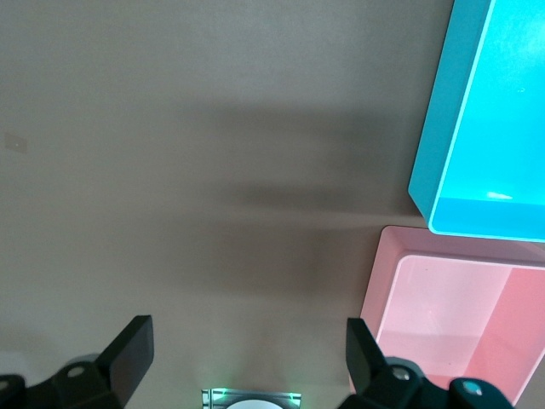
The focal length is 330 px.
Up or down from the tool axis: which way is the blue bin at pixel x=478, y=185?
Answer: up
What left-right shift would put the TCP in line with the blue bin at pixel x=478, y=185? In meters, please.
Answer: 0.304 m right
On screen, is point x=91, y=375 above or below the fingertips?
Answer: below
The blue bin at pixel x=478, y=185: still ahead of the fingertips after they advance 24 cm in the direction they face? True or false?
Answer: true
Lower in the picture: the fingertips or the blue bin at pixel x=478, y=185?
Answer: the fingertips
